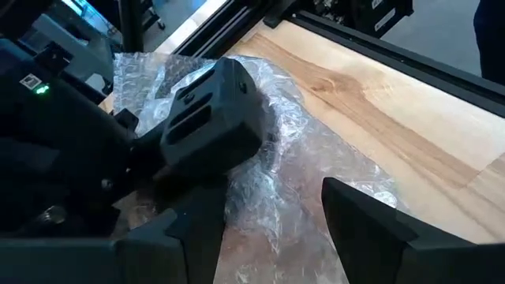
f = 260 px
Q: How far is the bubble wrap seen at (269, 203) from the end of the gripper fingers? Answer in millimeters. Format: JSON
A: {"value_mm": 7}
